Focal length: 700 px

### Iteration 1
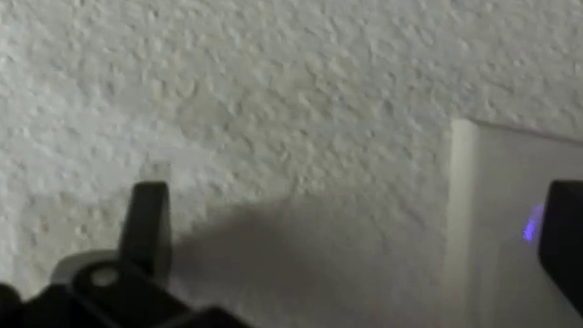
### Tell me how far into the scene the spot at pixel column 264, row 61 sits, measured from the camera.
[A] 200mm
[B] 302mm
[A]

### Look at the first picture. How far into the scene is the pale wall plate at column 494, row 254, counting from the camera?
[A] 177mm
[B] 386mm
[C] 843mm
[A]


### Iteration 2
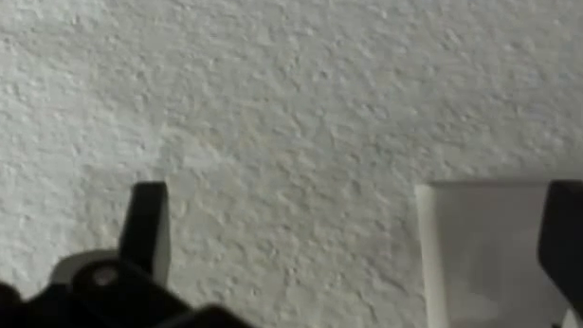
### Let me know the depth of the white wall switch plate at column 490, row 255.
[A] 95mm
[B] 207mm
[B]

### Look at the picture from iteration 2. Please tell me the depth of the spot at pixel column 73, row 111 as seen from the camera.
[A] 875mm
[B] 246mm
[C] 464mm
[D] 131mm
[B]

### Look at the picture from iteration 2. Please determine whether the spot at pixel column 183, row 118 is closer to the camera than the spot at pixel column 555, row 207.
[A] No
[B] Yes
[A]

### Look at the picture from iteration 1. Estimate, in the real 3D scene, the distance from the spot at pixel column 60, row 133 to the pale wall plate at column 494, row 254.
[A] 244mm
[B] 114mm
[B]

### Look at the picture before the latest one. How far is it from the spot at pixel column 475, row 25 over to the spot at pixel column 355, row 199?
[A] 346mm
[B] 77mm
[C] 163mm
[B]

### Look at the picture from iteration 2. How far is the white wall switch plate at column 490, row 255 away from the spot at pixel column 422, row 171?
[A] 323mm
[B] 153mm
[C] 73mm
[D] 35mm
[D]

